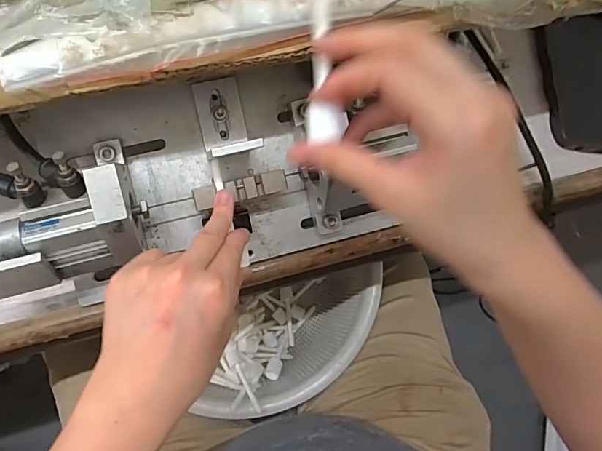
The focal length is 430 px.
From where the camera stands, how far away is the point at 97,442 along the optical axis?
215 millimetres

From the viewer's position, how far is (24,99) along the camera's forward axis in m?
0.222

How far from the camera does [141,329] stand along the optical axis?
8.84 inches

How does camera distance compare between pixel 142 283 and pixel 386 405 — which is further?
pixel 386 405

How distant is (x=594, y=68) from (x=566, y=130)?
8.5cm

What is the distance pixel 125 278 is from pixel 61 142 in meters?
0.144

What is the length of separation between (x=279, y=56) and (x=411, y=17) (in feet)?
0.284

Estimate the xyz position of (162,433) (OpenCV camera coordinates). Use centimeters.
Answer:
(-7.4, 10.8, 22.7)

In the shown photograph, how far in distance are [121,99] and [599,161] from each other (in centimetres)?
44.4

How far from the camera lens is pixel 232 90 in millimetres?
328

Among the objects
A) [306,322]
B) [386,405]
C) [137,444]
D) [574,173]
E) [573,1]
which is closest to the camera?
[137,444]

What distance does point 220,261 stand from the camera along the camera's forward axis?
0.255 metres

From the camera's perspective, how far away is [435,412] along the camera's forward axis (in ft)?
1.633

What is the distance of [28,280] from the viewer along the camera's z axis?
0.865ft

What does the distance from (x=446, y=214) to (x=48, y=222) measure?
23.1 centimetres

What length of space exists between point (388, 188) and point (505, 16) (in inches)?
6.28

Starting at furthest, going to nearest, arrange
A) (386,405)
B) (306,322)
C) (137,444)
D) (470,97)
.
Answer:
(306,322)
(386,405)
(137,444)
(470,97)

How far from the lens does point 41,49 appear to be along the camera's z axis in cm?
21.8

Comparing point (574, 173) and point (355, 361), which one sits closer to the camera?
point (574, 173)

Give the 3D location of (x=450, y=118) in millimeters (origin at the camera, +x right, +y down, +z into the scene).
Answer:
(59, -44, 182)

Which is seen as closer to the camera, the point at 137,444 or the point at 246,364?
the point at 137,444

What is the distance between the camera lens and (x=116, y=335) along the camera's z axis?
227 mm

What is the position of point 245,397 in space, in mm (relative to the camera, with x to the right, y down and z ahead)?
(-67, 195, 507)
